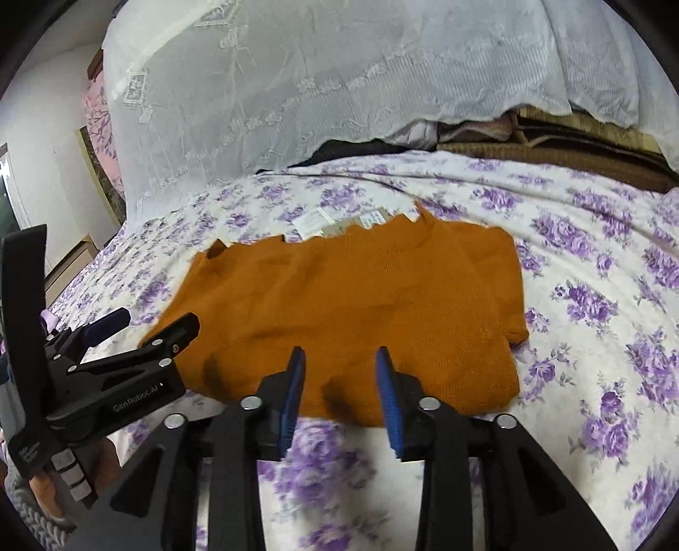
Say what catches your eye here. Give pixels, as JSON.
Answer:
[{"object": "sheet", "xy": [594, 297]}]

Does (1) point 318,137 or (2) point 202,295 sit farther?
(1) point 318,137

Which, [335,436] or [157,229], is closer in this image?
[335,436]

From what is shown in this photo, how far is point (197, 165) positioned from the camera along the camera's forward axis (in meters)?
0.677

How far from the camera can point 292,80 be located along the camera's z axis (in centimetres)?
46.6

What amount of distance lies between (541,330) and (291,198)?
0.412 meters

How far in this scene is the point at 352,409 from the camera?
0.131 metres

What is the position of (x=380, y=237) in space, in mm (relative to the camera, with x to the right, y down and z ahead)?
(39, -51, 259)

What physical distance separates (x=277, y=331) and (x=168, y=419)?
12.4 centimetres

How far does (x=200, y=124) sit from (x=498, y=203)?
78.9 centimetres

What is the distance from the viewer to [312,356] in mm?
163

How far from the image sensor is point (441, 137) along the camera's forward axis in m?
0.460

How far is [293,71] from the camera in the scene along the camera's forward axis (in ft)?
1.467

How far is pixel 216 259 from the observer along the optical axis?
0.286 m

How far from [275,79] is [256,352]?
24.95 inches

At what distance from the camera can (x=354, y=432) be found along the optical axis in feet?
0.419

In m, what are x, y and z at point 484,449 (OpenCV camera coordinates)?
(0.044, 0.050, 0.061)
